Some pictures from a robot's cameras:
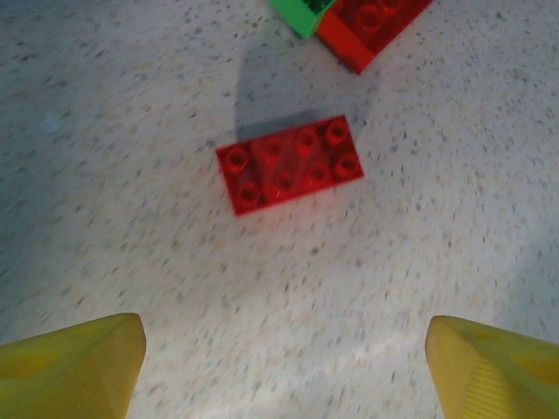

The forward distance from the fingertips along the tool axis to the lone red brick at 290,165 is 7.8 cm.
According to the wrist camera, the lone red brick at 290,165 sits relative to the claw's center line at 2.1 cm up.
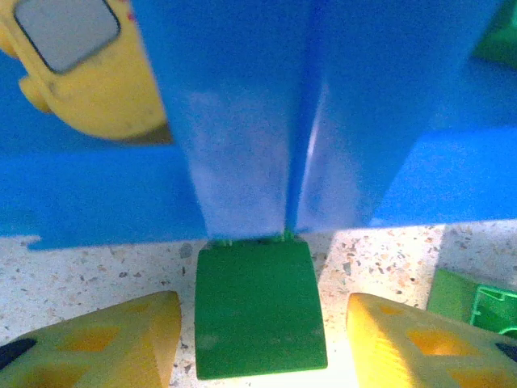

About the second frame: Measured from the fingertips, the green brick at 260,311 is 1.5 cm away.
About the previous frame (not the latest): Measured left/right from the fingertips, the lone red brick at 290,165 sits 0.2 cm to the right.
